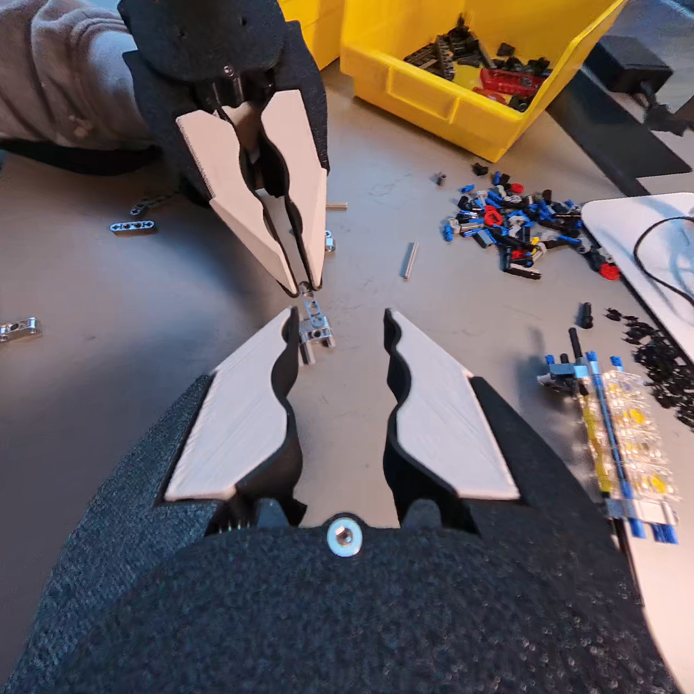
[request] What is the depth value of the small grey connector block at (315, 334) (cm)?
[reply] 20.9
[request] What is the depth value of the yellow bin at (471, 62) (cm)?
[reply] 40.0
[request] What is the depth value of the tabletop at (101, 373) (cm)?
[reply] 18.7
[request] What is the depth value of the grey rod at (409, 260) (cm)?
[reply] 24.4
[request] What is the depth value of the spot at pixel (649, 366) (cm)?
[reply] 22.1
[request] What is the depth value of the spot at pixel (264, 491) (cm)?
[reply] 6.7
